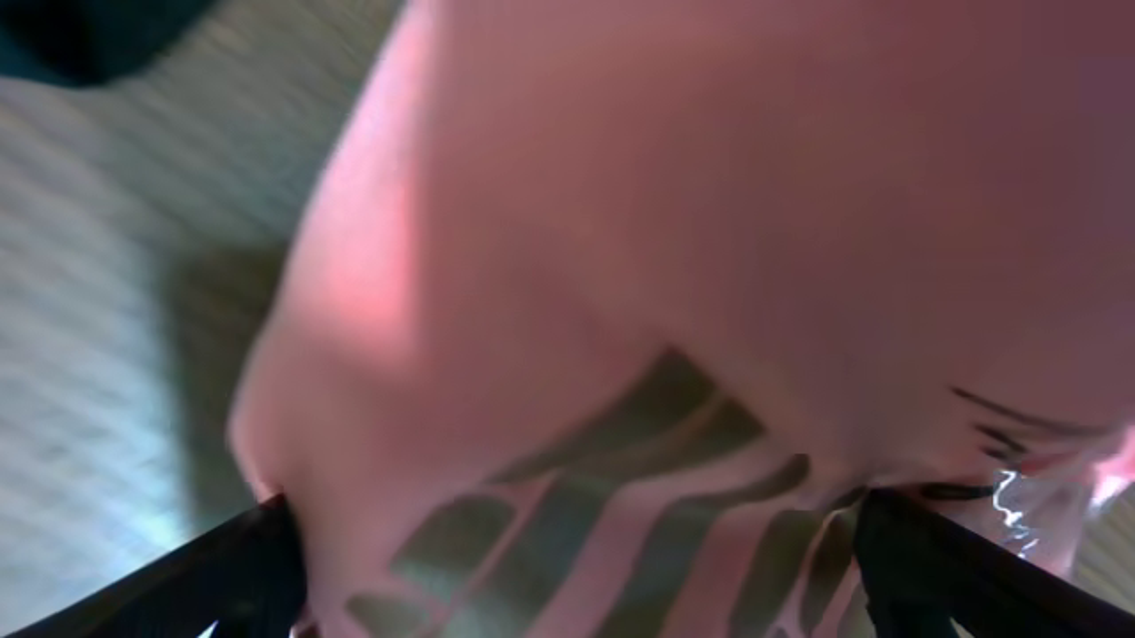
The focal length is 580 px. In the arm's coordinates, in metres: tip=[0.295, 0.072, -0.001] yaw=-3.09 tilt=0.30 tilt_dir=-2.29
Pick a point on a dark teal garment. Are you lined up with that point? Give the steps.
Dark teal garment: at (77, 43)
Going straight down, the gripper lands at: (559, 504)
Gap right in the picture: about -0.064 m
Gap up in the picture: about 0.072 m
Picture right, in the arm's axes = (cos(yaw), sin(yaw)) = (cos(-3.09), sin(-3.09)) = (-0.999, -0.052)
Picture up, in the arm's axes = (-sin(yaw), cos(yaw)) = (0.052, -0.999)
Move = gap right * picture right + gap up * picture up = -0.064 * (-0.999, -0.052) + 0.072 * (0.052, -0.999) = (0.068, -0.069) m
Goal = tip + move = (0.295, 0.072) + (0.068, -0.069) = (0.363, 0.003) m
Length of the move = sqrt(0.068^2 + (-0.069)^2) = 0.097 m
Lined up (within 0.02 m)? 0.097 >= 0.02, so no
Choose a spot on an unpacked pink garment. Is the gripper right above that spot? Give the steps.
Unpacked pink garment: at (712, 282)
Going straight down, the gripper lands at: (559, 504)
Gap right in the picture: about 0.025 m
Gap up in the picture: about 0.039 m
Picture right, in the arm's axes = (cos(yaw), sin(yaw)) = (cos(-3.09), sin(-3.09)) = (-0.999, -0.052)
Picture up, in the arm's axes = (-sin(yaw), cos(yaw)) = (0.052, -0.999)
Move = gap right * picture right + gap up * picture up = 0.025 * (-0.999, -0.052) + 0.039 * (0.052, -0.999) = (-0.023, -0.040) m
Goal = tip + move = (0.295, 0.072) + (-0.023, -0.040) = (0.272, 0.032) m
Length of the move = sqrt((-0.023)^2 + (-0.040)^2) = 0.046 m
Lined up (within 0.02 m)? 0.046 >= 0.02, so no
